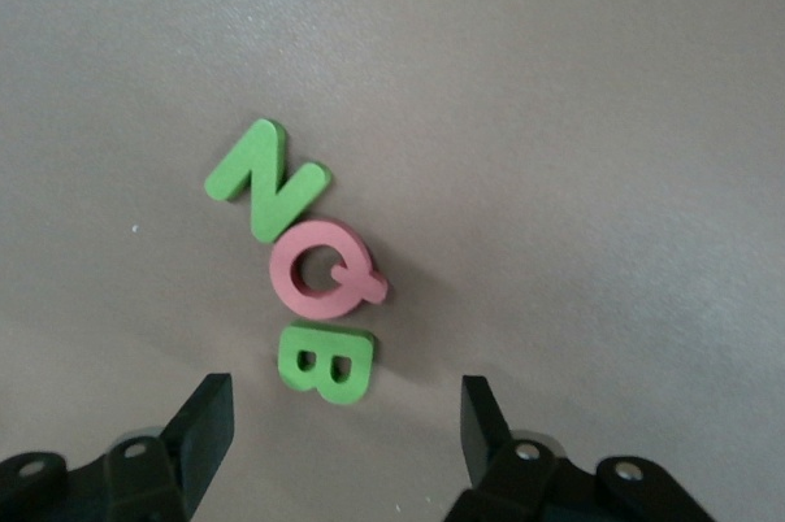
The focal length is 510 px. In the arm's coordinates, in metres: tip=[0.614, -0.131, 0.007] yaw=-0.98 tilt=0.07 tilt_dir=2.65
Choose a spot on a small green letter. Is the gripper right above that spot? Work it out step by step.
Small green letter: at (311, 347)
Where the gripper would land: (347, 404)
Gap right in the picture ≈ -0.012 m
Gap up in the picture ≈ 0.020 m
Picture right, in the arm's axes = (cos(yaw), sin(yaw)) = (cos(-0.98), sin(-0.98)) = (0.557, -0.830)
Picture up, in the arm's axes = (-sin(yaw), cos(yaw)) = (0.830, 0.557)
Move = gap right × picture right + gap up × picture up = -0.012 × (0.557, -0.830) + 0.020 × (0.830, 0.557) = (0.010, 0.021) m
New position = tip + move = (0.614, -0.131) + (0.010, 0.021) = (0.624, -0.110) m
Length of the move = √(0.010² + 0.021²) = 0.023 m
Lined up (within 0.02 m)? 0.023 ≥ 0.02, so no
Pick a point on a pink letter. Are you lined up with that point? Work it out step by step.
Pink letter: at (360, 282)
Where the gripper would land: (347, 404)
Gap right in the picture ≈ 0.005 m
Gap up in the picture ≈ 0.042 m
Picture right, in the arm's axes = (cos(yaw), sin(yaw)) = (cos(-0.98), sin(-0.98)) = (0.557, -0.830)
Picture up, in the arm's axes = (-sin(yaw), cos(yaw)) = (0.830, 0.557)
Move = gap right × picture right + gap up × picture up = 0.005 × (0.557, -0.830) + 0.042 × (0.830, 0.557) = (0.038, 0.019) m
New position = tip + move = (0.614, -0.131) + (0.038, 0.019) = (0.652, -0.112) m
Length of the move = √(0.038² + 0.019²) = 0.042 m
Lined up (within 0.02 m)? 0.042 ≥ 0.02, so no
